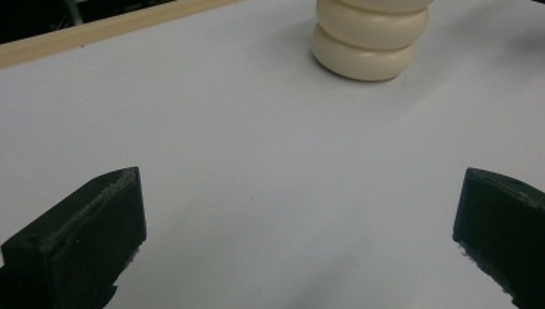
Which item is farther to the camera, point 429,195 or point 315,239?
point 429,195

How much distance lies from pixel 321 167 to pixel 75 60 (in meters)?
0.253

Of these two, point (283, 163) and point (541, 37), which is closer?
point (283, 163)

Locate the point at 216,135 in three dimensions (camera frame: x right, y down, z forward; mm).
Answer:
(-43, -15, 244)

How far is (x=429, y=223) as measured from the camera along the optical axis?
7.99 inches

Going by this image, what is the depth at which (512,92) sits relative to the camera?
319mm

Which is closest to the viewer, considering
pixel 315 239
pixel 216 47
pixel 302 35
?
pixel 315 239

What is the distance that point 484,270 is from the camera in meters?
0.082

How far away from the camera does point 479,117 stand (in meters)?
0.285

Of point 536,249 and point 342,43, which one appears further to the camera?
point 342,43

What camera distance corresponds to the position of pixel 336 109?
0.277m

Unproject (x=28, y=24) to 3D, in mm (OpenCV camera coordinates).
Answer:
(-903, -483, 1170)

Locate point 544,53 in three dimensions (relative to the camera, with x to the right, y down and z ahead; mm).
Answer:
(328, -122, 384)

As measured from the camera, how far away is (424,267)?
18.2cm

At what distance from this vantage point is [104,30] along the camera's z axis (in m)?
0.392

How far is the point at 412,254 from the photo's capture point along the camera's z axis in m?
0.187

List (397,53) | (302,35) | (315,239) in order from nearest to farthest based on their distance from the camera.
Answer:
(315,239)
(397,53)
(302,35)

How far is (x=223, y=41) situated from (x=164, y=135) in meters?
0.153

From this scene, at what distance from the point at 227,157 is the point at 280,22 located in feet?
0.758

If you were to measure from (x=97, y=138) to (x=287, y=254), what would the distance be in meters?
0.162

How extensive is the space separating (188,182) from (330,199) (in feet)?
0.310

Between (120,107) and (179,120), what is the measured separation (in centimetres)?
5.1

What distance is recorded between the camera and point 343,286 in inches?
6.70
